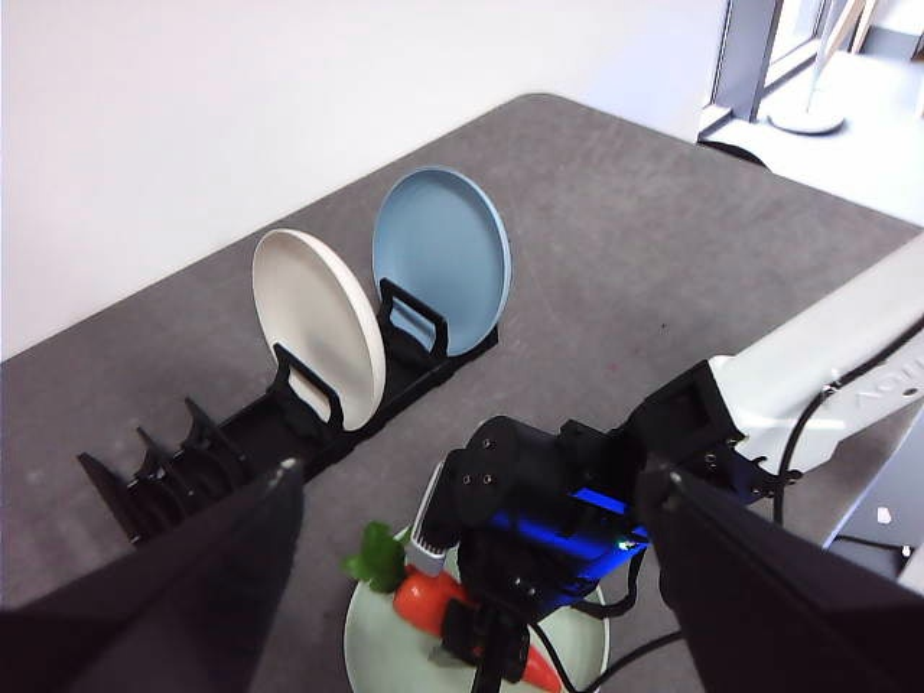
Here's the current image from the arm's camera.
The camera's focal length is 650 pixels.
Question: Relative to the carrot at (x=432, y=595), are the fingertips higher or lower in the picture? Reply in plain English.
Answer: The fingertips are higher in the picture.

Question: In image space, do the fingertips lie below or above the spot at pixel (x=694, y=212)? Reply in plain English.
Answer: In the 2D image, the fingertips are below the spot at pixel (x=694, y=212).

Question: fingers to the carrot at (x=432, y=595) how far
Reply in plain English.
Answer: Roughly 13.4 in.

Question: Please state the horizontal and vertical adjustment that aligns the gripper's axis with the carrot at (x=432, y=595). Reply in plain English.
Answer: You'd move 1.1 in to the left and 9.4 in down.

